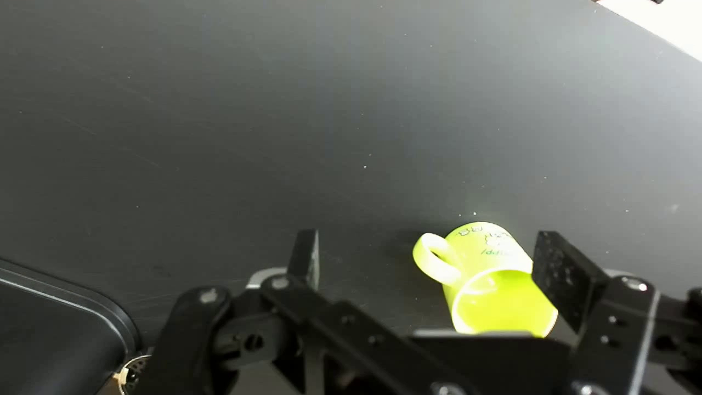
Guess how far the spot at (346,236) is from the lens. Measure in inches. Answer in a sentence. The spot at (346,236) sits 16.6in from the camera.
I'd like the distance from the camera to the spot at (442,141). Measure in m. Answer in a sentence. From where the picture was taken, the spot at (442,141) is about 0.385m away.
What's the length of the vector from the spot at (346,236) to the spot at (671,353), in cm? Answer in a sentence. The spot at (671,353) lies at a distance from the spot at (346,236) of about 32.4cm.
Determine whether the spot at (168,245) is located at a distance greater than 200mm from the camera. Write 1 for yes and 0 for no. 1
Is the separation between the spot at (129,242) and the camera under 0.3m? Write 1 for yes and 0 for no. 0
